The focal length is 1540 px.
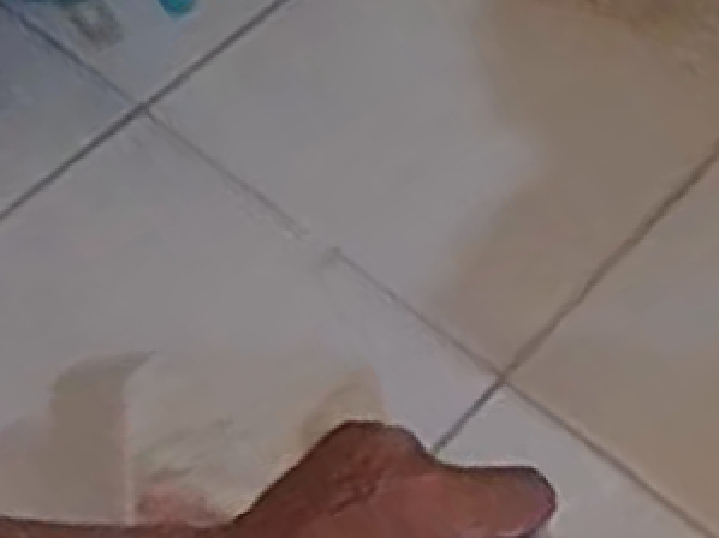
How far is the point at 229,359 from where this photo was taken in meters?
0.841

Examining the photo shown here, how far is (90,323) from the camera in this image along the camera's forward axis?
84.9 cm

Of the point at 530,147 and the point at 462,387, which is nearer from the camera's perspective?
the point at 462,387

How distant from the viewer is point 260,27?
40.20 inches

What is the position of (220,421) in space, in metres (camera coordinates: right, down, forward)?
(-0.074, 0.081, 0.820)

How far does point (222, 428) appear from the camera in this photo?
818 millimetres

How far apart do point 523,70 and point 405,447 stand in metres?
0.578

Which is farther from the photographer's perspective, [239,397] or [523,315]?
[523,315]

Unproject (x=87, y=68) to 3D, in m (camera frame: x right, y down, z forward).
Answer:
(-0.173, -0.128, 0.971)

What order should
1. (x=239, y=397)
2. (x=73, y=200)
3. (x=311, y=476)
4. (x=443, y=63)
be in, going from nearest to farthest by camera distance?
(x=311, y=476), (x=239, y=397), (x=73, y=200), (x=443, y=63)

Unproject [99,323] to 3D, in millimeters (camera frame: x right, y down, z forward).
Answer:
(-144, 30, 851)

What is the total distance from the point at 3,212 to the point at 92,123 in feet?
0.278

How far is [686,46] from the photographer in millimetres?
1049

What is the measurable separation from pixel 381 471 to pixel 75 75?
54.4 centimetres

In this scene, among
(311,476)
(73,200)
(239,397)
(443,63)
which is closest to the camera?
(311,476)

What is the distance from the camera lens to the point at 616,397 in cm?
89.7

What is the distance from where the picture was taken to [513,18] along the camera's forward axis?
1059mm

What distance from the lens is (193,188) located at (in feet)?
3.036

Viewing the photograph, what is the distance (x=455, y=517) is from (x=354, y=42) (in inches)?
23.17

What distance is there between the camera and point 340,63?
3.345 ft

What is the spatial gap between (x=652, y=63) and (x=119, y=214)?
1.238 ft

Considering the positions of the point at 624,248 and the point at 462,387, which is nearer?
the point at 462,387

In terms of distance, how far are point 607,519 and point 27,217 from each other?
0.374 meters
